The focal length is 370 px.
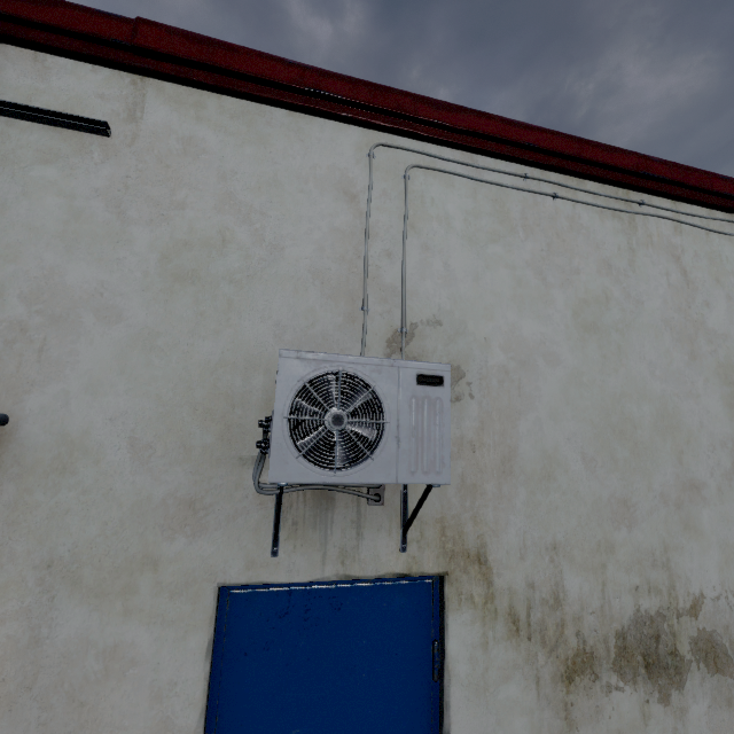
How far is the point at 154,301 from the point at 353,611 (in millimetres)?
1867

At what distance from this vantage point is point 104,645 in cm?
155

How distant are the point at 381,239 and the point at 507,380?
115cm

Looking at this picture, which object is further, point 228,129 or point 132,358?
point 228,129

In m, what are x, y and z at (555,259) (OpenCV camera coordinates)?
(1.28, -0.73, 2.49)

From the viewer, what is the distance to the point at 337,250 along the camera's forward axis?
2.12 metres

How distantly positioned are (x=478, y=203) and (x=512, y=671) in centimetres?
273

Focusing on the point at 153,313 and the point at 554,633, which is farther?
the point at 554,633

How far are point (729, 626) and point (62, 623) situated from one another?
12.1ft

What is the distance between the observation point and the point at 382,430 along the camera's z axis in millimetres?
1596

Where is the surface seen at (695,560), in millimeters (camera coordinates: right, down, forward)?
(2090, 1229, 2334)

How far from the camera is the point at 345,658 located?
1824 millimetres

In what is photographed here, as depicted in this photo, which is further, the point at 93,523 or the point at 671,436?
the point at 671,436

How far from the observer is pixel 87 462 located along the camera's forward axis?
5.41 ft

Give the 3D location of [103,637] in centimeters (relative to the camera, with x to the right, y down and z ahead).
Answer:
(-112, 114, 156)

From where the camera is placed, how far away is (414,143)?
2.38 m

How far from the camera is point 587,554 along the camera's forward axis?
2.16 metres

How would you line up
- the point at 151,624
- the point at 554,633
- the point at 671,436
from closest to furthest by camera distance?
1. the point at 151,624
2. the point at 554,633
3. the point at 671,436

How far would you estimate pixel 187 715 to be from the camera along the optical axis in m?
1.58

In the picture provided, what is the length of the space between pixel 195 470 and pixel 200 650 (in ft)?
2.55

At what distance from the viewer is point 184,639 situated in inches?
63.8

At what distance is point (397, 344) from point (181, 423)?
119 centimetres

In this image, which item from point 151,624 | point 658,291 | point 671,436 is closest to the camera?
point 151,624
